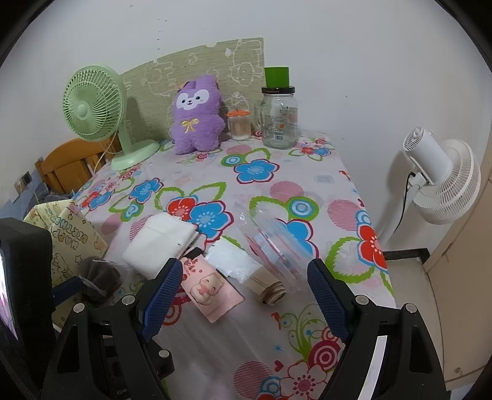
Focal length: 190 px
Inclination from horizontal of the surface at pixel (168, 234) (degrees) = 5
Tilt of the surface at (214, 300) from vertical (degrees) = 82
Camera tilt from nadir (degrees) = 51
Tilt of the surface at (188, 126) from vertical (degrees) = 29
